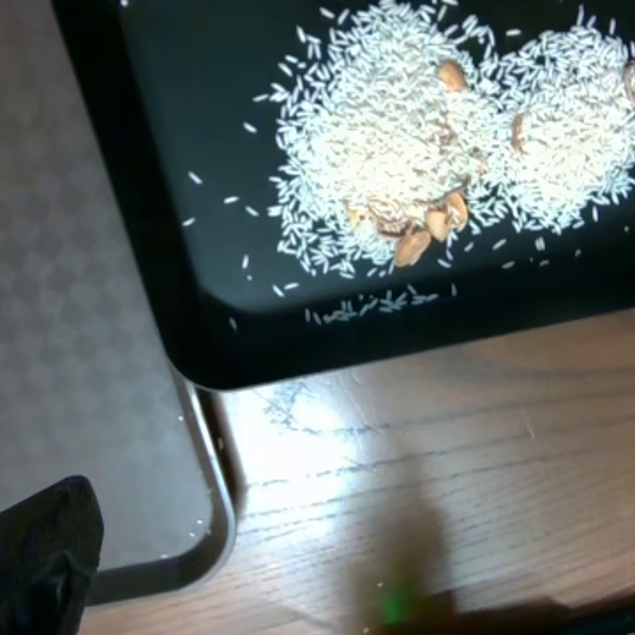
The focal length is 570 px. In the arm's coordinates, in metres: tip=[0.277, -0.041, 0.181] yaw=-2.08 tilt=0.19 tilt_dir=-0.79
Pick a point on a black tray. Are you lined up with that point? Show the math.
Black tray: at (173, 59)
Going straight down, the gripper lands at: (351, 291)
Error right in the image: about -0.077 m
Error up in the image: about 0.105 m
Image right, in the arm's axes = (cos(yaw), sin(yaw)) = (cos(-2.08), sin(-2.08)) = (-0.487, -0.873)
Image up, in the arm's axes = (-sin(yaw), cos(yaw)) = (0.873, -0.487)
Move = error right * image right + error up * image up = -0.077 * (-0.487, -0.873) + 0.105 * (0.873, -0.487) = (0.129, 0.016) m
Goal = tip + move = (0.277, -0.041) + (0.129, 0.016) = (0.406, -0.025) m
Length of the move = sqrt(0.129^2 + 0.016^2) = 0.130 m
Lined up (within 0.02 m)? 0.130 >= 0.02, so no
